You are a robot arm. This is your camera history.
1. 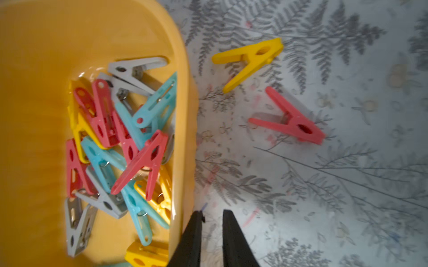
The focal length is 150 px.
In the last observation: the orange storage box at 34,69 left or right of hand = left
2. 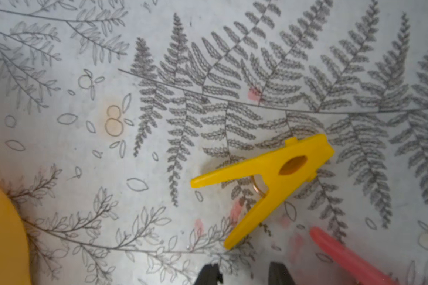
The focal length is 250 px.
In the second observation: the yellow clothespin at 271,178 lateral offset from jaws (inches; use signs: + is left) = -0.4
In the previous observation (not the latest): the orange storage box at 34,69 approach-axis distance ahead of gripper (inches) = 2.8
